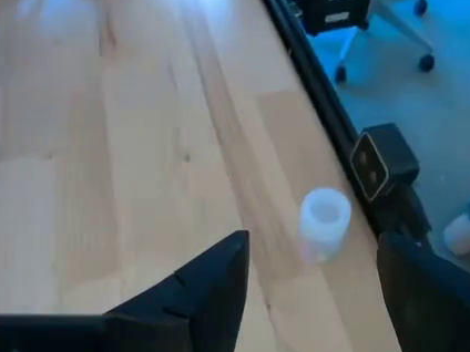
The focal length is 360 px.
the translucent white bottle at (x=325, y=211) camera distance (cm) = 22.9
required lateral move for the translucent white bottle at (x=325, y=211) = right
